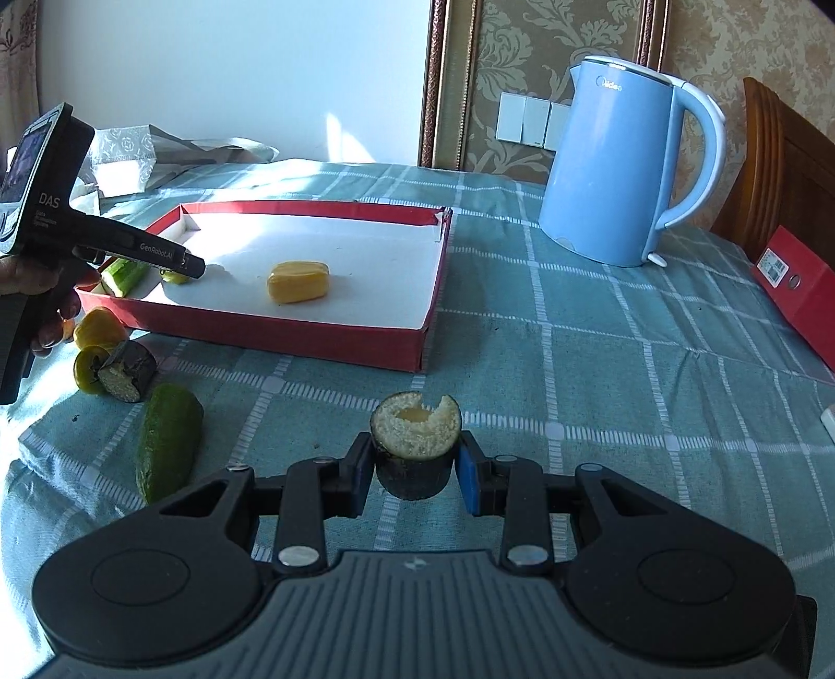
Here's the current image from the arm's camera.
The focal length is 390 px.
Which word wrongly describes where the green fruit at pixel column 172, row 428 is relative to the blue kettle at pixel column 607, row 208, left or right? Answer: Right.
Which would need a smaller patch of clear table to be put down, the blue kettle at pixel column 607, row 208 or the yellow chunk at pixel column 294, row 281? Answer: The yellow chunk.
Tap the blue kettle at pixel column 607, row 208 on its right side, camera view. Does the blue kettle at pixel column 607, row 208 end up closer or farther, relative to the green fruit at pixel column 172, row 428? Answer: Closer.
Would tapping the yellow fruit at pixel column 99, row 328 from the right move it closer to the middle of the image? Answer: No.
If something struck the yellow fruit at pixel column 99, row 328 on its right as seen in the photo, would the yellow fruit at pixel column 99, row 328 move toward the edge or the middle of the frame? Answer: The edge.
